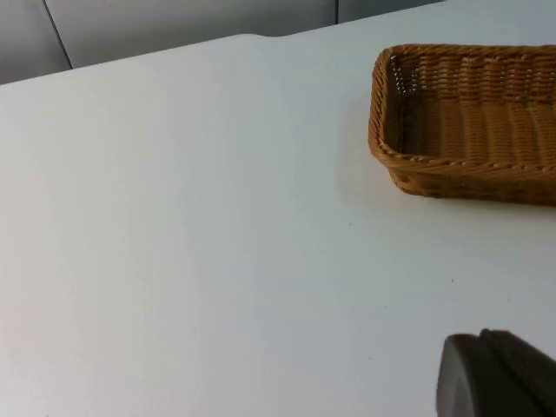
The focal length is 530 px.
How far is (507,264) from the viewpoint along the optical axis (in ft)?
1.567

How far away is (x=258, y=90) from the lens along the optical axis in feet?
2.259

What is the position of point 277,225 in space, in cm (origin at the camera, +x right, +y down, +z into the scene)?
(-0.4, 0.7, 53.0)

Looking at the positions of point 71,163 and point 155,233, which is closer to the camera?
point 155,233

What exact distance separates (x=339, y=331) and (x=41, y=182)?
378mm

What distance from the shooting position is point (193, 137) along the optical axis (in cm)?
63.3

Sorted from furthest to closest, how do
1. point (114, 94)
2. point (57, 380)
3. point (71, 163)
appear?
point (114, 94)
point (71, 163)
point (57, 380)

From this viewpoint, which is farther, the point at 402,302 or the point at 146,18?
the point at 146,18

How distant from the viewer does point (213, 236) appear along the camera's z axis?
1.730ft

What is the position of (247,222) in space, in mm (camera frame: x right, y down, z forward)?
(-35, 5, 536)

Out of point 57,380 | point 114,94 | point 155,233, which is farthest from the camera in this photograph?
point 114,94

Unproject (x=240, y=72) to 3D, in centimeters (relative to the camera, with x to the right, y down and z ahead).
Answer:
(-5.5, -19.6, 72.0)

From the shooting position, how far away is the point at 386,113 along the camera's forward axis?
0.544m

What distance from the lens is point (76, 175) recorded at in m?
0.604

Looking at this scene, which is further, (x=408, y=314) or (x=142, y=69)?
(x=142, y=69)

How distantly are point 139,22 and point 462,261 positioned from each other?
57.7 centimetres

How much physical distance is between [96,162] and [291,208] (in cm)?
24.0

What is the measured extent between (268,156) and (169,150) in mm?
118

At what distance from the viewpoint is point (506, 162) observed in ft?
1.808

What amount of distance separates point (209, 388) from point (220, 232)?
161mm

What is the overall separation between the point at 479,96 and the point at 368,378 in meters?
0.361

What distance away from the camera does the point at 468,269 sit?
1.566 ft

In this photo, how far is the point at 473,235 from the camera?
0.502m
